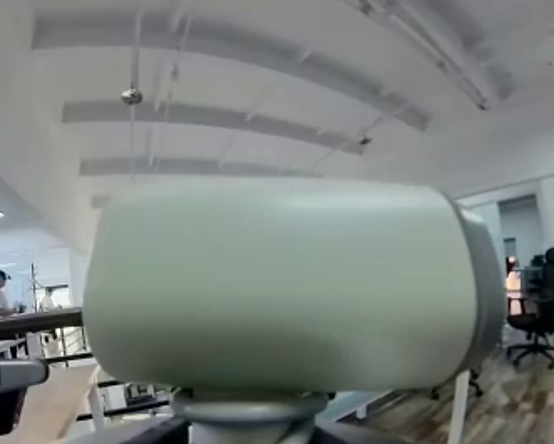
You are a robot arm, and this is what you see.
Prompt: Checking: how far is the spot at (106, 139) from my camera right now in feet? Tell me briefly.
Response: Approximately 12.2 feet.

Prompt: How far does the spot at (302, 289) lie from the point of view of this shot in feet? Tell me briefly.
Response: Close to 0.2 feet.

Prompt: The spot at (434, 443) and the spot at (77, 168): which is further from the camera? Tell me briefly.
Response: The spot at (77, 168) is further away.

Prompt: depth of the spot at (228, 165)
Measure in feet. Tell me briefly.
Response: Roughly 18.3 feet.

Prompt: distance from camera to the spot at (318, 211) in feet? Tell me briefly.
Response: 0.2 feet from the camera.

